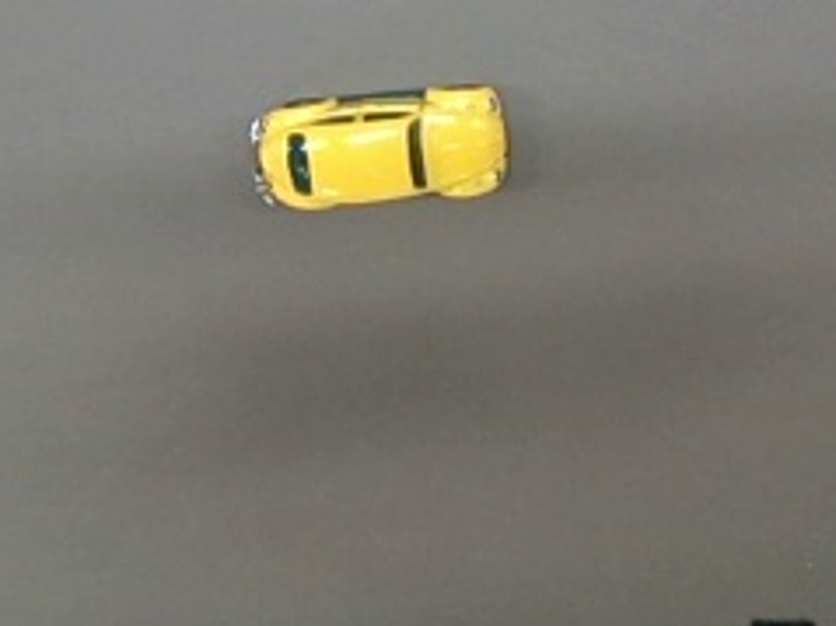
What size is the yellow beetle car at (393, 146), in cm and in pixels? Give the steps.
True size ≈ 10.5 cm
Opposite edges: (258, 157), (505, 138)
Size in the image = sqrt((505 - 258)^2 + (157 - 138)^2) = 248 px
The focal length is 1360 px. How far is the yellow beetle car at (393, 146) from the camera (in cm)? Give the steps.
Distance from the camera = focal length * true size / size in the image = 1360 * 10.5 / 248 = 57.6 cm
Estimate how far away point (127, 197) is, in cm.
60.5
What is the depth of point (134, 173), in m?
0.603
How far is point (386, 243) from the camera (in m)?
0.608
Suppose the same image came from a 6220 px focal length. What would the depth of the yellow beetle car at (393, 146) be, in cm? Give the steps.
Distance from the camera = focal length * true size / size in the image = 6220 * 10.5 / 248 = 263.3 cm
